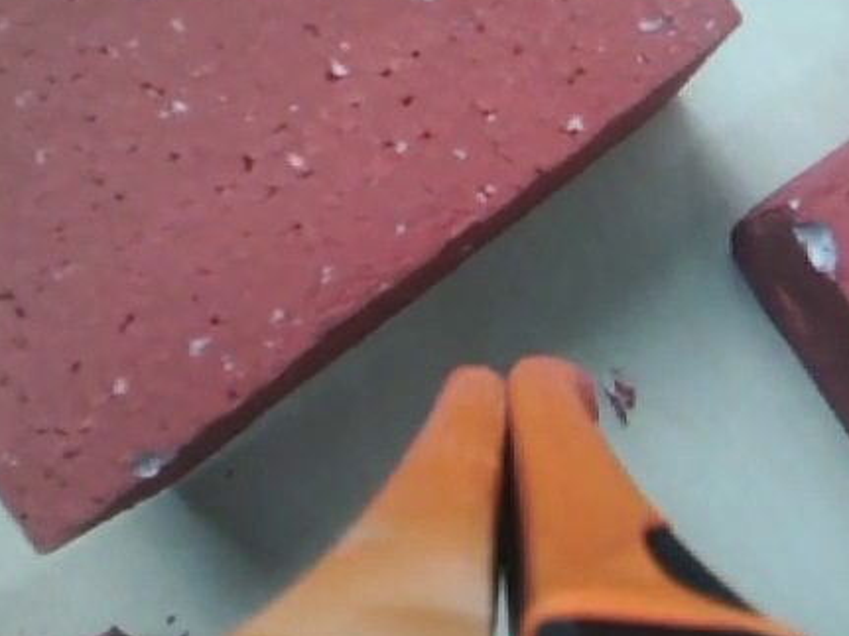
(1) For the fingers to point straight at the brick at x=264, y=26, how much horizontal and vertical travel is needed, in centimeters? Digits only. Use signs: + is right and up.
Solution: [-3.4, 4.5]
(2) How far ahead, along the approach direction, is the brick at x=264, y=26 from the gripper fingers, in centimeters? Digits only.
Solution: 3.4
